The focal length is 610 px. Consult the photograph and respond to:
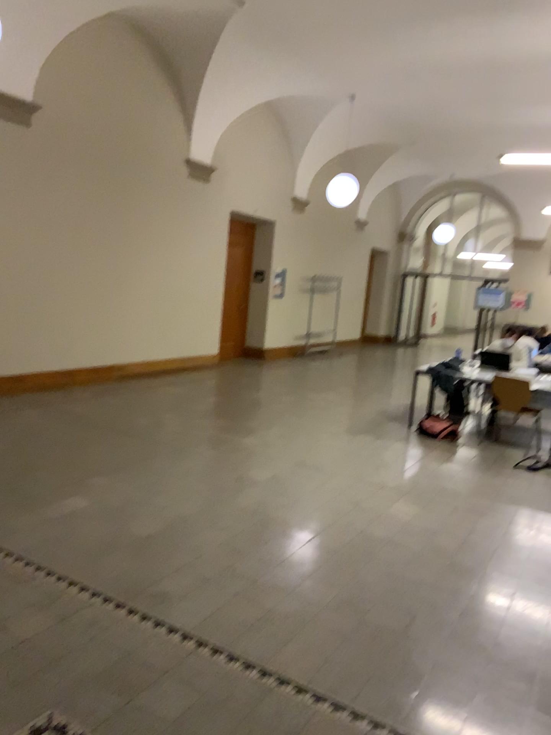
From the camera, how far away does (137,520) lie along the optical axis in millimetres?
3740

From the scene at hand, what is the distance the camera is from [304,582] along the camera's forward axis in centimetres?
320

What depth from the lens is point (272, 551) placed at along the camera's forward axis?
3516 mm

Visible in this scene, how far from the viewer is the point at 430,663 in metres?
2.62

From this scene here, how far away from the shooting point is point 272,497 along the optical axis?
4320 mm

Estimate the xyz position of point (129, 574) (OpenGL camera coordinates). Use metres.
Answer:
(-0.74, -1.09, -3.10)

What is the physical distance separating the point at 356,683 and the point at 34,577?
5.31 ft

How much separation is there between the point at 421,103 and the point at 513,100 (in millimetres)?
763

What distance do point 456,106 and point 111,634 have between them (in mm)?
3947

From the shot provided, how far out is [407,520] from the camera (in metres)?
4.17

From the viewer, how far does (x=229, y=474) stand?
184 inches

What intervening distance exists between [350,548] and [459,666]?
1105 millimetres

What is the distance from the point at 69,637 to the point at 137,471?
6.70 ft

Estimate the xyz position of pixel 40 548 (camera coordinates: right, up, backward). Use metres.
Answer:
(-1.26, -1.02, -3.29)

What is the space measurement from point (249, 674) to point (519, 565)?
1.98 meters

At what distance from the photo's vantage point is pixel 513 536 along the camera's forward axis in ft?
13.3

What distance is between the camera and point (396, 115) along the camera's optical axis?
493 cm

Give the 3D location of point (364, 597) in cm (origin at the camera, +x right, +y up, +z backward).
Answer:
(46, -122, -312)
